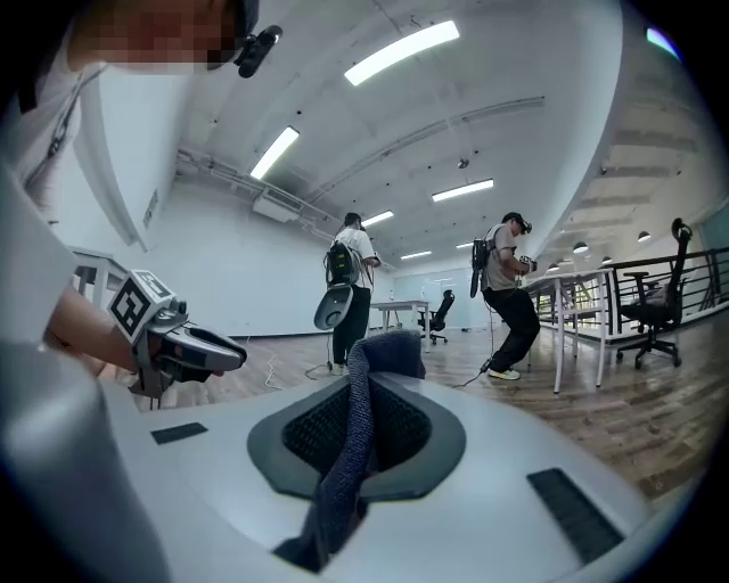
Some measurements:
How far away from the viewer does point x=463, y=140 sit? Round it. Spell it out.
Two hundred five centimetres

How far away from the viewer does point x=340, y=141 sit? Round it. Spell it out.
Two hundred seventeen centimetres

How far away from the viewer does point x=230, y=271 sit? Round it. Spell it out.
Two hundred seventy-three centimetres

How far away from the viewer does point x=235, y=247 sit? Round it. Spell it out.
Two hundred eighty-one centimetres

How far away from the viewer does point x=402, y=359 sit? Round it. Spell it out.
Eleven centimetres

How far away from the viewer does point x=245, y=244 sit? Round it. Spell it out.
Two hundred ninety-five centimetres

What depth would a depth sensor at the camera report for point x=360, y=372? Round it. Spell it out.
Ten centimetres

